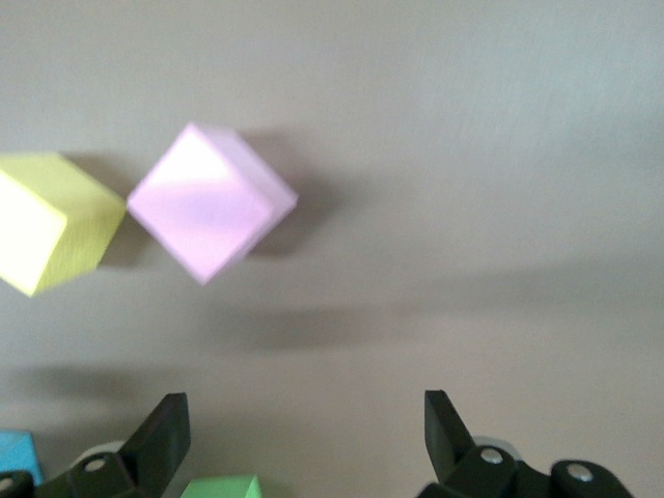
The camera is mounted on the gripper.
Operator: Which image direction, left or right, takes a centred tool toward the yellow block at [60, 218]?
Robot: Left
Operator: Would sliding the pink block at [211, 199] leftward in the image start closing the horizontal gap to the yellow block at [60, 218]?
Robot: Yes
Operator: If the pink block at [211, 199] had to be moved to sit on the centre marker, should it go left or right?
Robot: Right
